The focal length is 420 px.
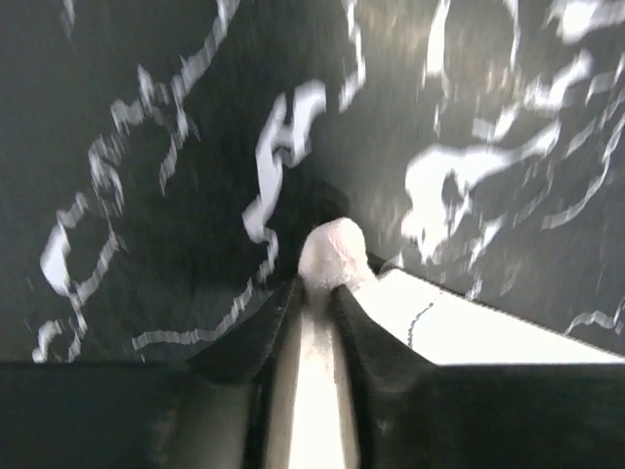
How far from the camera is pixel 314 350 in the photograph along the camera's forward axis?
15.2 centimetres

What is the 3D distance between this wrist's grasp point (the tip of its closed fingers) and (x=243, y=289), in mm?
26

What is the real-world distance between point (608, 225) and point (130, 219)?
0.16 metres

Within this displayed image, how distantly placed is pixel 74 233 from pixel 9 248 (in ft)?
0.08

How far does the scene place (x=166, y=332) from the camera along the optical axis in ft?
0.53

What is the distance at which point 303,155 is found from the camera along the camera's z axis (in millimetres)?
129

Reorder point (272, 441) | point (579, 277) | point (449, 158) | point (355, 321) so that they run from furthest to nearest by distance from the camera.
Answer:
point (579, 277), point (449, 158), point (355, 321), point (272, 441)

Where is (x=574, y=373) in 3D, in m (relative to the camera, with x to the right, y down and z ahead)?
(0.021, 0.011, 0.033)

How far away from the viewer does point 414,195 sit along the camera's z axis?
13.7 cm

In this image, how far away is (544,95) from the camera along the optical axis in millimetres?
122

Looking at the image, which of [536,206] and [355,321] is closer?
[355,321]

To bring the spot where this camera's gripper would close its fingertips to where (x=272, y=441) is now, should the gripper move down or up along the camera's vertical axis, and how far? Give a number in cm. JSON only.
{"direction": "down", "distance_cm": 1.7}

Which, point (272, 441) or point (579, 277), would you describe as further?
point (579, 277)

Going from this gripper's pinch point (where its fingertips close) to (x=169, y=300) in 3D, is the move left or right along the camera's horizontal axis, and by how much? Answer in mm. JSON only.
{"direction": "left", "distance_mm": 53}

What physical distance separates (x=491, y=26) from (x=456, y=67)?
13 millimetres

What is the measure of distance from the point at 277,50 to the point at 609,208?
121 millimetres

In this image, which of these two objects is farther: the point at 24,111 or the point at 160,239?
the point at 160,239

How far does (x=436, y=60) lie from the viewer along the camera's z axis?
0.12m

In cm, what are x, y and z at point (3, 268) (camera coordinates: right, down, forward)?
(-10.6, 1.2, 14.5)

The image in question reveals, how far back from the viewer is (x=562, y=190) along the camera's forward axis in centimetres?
13.7

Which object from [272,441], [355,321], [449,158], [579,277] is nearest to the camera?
[272,441]

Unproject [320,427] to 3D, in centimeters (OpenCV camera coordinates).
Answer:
(0.3, 7.7, 16.6)

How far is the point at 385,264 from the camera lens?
0.15 metres

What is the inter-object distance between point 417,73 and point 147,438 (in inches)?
4.50

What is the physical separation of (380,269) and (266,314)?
5.3 centimetres

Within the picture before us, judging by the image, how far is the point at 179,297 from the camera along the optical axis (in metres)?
0.15

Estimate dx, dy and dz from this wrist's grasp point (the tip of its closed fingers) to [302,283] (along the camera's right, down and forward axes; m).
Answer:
(-0.004, -0.003, -0.004)
